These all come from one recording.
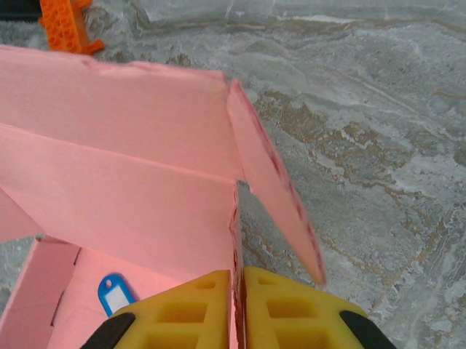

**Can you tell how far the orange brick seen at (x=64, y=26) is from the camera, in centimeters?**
The distance from the camera to the orange brick seen at (x=64, y=26) is 27.2 cm.

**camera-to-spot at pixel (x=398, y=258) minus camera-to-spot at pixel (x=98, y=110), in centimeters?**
The distance from the camera to the spot at pixel (x=398, y=258) minus the distance to the spot at pixel (x=98, y=110) comes out to 10.6 cm.

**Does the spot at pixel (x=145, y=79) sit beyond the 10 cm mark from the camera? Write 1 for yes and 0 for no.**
0

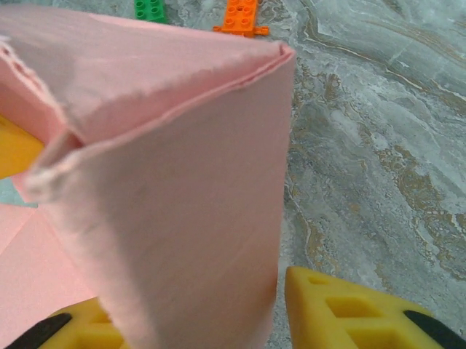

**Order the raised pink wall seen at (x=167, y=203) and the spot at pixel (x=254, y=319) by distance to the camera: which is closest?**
In this photo, of the raised pink wall seen at (x=167, y=203) and the spot at pixel (x=254, y=319), the one closer to the camera is the raised pink wall seen at (x=167, y=203).

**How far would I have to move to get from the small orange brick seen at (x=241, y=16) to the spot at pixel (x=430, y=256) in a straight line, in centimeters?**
The small orange brick seen at (x=241, y=16) and the spot at pixel (x=430, y=256) sit about 27.7 cm from each other.

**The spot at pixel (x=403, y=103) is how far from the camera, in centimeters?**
The depth of the spot at pixel (x=403, y=103) is 25.5 cm.

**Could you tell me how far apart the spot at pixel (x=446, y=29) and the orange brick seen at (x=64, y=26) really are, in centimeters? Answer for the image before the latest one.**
The straight-line distance between the spot at pixel (x=446, y=29) and the orange brick seen at (x=64, y=26) is 33.5 cm.

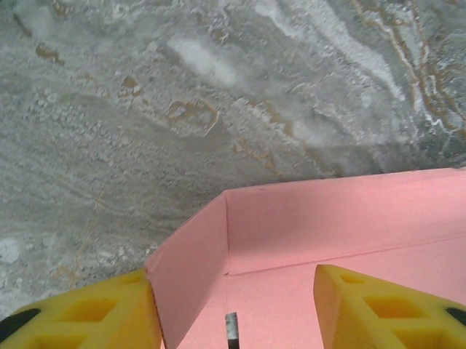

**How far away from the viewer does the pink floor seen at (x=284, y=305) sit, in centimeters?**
The pink floor seen at (x=284, y=305) lies at roughly 13.4 cm from the camera.

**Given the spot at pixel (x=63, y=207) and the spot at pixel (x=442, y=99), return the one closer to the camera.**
Of the spot at pixel (x=63, y=207) and the spot at pixel (x=442, y=99), the shallower in depth is the spot at pixel (x=63, y=207).

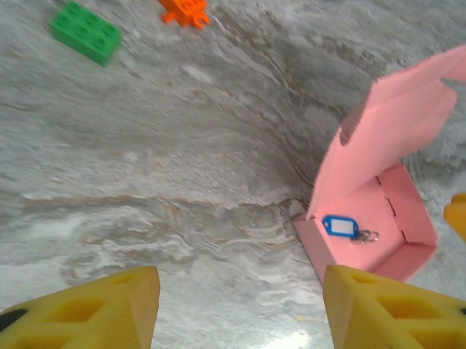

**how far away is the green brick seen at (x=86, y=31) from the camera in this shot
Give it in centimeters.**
By my estimate, the green brick seen at (x=86, y=31) is 24.4 cm from the camera.

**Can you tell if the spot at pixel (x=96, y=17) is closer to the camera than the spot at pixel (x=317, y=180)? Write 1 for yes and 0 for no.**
0

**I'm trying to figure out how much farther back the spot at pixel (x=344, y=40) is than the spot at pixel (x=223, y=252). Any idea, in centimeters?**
The depth of the spot at pixel (x=344, y=40) exceeds that of the spot at pixel (x=223, y=252) by 13.4 cm.

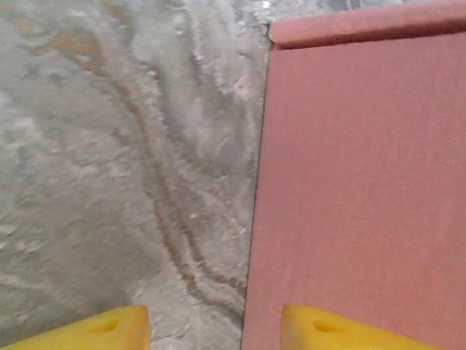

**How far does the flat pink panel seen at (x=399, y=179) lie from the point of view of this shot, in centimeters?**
Along the camera's viewing axis, the flat pink panel seen at (x=399, y=179) is 9.8 cm out.

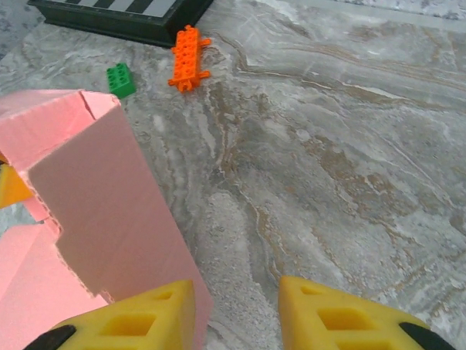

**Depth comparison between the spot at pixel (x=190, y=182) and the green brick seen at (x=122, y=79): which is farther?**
Measured from the camera, the farther of the spot at pixel (x=190, y=182) and the green brick seen at (x=122, y=79) is the green brick seen at (x=122, y=79).

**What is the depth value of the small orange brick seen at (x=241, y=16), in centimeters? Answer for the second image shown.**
The small orange brick seen at (x=241, y=16) appears at a camera distance of 29.2 cm.

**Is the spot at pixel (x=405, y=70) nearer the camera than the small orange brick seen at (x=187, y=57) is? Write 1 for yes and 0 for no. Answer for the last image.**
1

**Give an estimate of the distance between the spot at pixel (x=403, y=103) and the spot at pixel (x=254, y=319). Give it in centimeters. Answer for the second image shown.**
The estimated distance from the spot at pixel (x=254, y=319) to the spot at pixel (x=403, y=103) is 24.5 cm.

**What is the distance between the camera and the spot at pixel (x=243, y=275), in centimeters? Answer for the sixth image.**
The estimated depth of the spot at pixel (x=243, y=275) from the camera is 27.9 cm.

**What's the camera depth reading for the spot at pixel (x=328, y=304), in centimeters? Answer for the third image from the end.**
The scene depth at the spot at pixel (x=328, y=304) is 9.0 cm.

